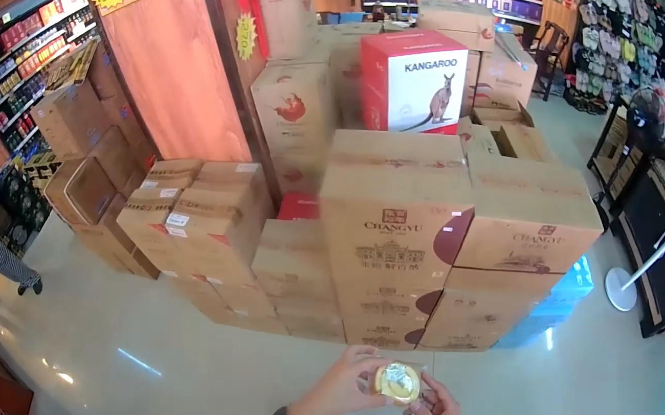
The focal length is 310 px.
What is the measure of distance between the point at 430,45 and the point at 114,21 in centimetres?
100.7

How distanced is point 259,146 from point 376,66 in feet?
1.727

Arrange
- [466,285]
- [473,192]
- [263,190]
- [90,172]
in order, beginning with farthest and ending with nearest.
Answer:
[90,172] > [263,190] > [466,285] > [473,192]

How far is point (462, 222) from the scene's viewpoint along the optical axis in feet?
2.211

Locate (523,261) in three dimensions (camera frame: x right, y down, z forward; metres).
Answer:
(0.540, 0.153, 0.762)

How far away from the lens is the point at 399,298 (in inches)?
40.00

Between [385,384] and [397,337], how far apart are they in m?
0.961

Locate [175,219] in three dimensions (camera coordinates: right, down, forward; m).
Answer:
(-0.510, 0.041, 0.934)

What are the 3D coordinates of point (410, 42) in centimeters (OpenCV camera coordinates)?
(22.3, -46.6, 77.8)

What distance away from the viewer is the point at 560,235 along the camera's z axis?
661mm

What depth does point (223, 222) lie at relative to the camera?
931 millimetres

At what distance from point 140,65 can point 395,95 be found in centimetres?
86.9

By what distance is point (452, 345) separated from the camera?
131.7 centimetres

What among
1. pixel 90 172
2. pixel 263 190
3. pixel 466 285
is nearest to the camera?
pixel 466 285

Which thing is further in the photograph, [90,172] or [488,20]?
[90,172]

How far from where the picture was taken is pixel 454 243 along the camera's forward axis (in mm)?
748

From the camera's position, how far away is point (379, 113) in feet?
2.960

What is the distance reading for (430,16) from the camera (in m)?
0.987

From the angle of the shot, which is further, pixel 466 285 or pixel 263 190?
pixel 263 190

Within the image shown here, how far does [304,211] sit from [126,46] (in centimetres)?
99.1

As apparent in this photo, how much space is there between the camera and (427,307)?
1.050 metres

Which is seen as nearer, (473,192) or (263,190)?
(473,192)

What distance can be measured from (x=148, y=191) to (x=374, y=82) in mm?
889
